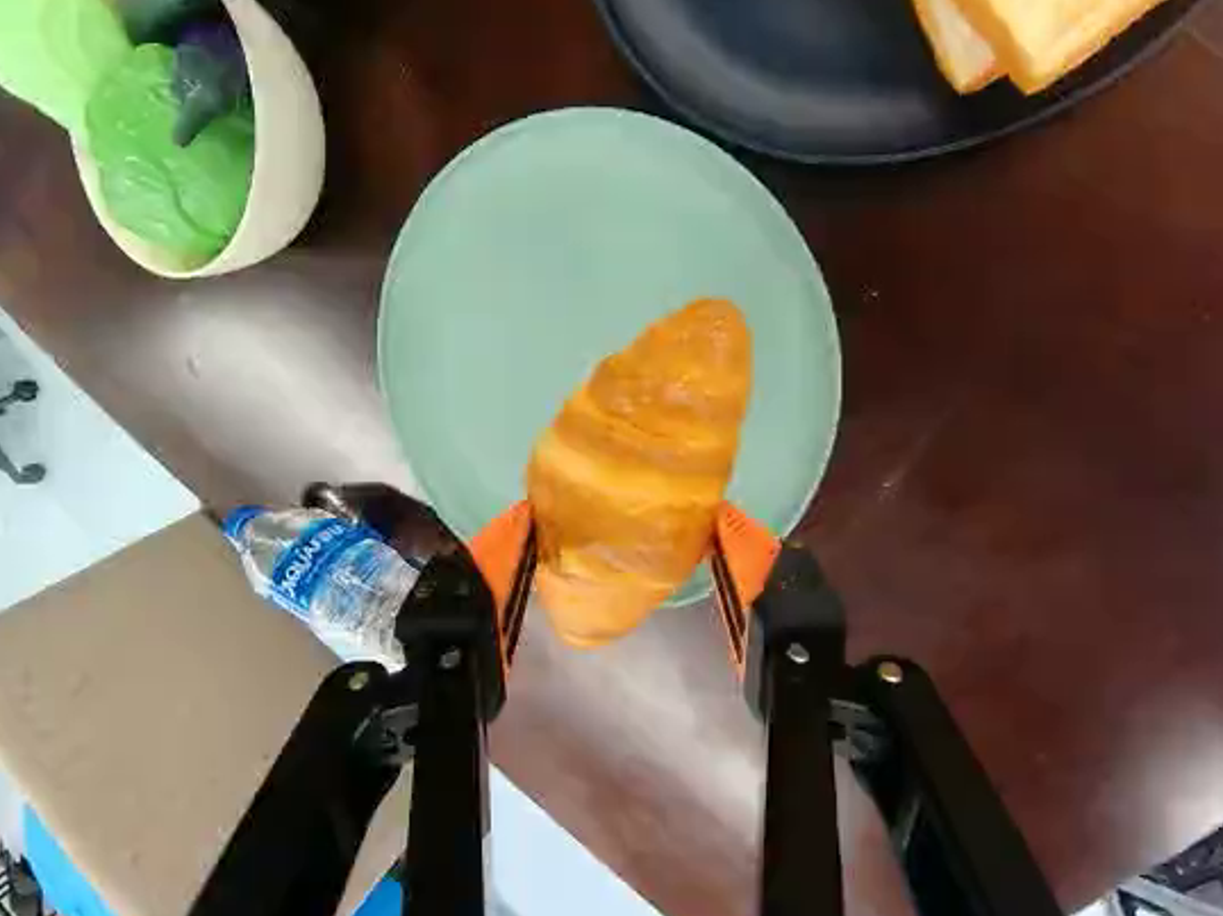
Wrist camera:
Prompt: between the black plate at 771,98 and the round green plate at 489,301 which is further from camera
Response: The round green plate

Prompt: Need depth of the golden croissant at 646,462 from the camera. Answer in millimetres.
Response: 160 mm

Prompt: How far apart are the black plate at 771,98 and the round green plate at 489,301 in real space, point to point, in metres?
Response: 0.169 m

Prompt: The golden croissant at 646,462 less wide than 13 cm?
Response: Yes

